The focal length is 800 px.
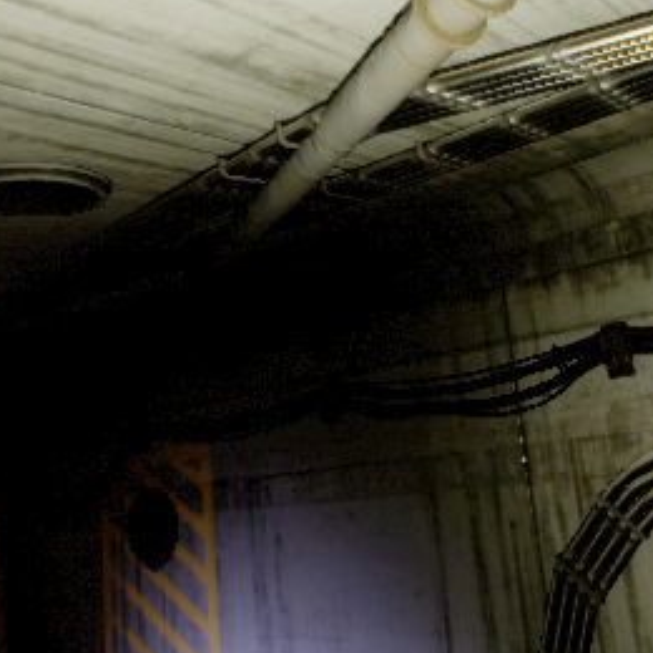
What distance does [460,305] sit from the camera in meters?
6.82

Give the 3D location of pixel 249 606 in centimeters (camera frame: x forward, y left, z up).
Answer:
(861, 64, -269)

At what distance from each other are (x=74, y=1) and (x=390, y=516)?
17.3ft

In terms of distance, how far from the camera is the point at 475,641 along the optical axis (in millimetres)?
6653

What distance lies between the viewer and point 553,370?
20.2 ft

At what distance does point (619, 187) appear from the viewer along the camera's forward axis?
18.6 feet

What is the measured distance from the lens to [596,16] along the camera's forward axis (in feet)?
11.3

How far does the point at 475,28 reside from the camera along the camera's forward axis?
9.92 ft

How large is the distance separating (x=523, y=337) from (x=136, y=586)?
5769mm

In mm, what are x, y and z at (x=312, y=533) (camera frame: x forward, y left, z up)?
(8016, 43, -1900)

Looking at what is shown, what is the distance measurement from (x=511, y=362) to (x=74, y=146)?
356 centimetres

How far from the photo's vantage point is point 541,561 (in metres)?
6.22

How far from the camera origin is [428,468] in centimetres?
704

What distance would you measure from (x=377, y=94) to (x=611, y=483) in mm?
3565

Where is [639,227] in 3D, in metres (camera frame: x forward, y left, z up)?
(5.64, -2.34, 0.74)

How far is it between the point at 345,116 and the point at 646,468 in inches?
134

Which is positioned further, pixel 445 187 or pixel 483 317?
pixel 483 317

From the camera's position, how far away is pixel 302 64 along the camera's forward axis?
382 cm

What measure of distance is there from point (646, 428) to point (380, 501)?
2.67m
